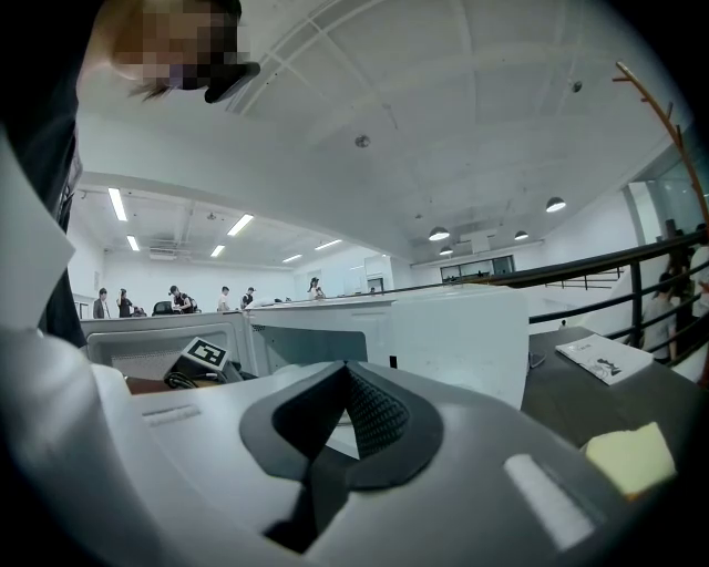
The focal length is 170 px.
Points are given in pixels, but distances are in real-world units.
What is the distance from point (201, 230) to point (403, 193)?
4.928 meters

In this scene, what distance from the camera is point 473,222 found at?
14.222 ft

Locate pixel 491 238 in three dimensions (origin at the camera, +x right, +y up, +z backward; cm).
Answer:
(481.1, 140.2, -463.1)

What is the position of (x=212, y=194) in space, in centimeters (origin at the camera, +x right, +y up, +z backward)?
(-138.9, 86.3, -129.7)

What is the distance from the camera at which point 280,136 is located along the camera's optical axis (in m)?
1.873

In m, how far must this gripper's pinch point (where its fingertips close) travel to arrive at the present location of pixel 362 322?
0.074

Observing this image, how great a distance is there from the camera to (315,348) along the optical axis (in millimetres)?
495

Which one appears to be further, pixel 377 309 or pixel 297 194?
pixel 297 194

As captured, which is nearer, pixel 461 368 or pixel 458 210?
pixel 461 368

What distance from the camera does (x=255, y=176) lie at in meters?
1.657

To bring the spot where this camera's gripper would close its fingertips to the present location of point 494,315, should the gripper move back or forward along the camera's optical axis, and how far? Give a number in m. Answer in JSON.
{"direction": "back", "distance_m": 0.019}

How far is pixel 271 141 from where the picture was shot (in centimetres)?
178.0

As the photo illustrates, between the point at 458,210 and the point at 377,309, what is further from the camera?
the point at 458,210

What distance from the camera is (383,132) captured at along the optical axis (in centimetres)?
209.1

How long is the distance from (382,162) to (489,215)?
148.12 inches

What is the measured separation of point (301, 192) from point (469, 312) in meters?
2.593

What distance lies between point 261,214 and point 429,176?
3.215 m

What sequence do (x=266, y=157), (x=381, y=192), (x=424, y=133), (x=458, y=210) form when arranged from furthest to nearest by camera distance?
1. (x=458, y=210)
2. (x=381, y=192)
3. (x=424, y=133)
4. (x=266, y=157)

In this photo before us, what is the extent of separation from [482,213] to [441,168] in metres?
2.311

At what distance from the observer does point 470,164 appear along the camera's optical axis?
2.524 m

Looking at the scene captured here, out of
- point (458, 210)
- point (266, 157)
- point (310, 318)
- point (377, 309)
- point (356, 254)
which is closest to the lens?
point (377, 309)

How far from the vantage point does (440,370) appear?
104 millimetres

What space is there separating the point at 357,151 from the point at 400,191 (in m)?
1.380

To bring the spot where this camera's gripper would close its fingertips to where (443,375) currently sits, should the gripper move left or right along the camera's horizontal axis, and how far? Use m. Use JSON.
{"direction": "right", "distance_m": 0.075}

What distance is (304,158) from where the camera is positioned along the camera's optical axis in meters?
2.200

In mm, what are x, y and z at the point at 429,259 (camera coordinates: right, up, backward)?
(3030, 769, -6027)

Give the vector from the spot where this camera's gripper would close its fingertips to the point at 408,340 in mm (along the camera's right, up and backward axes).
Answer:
(52, 6, -14)
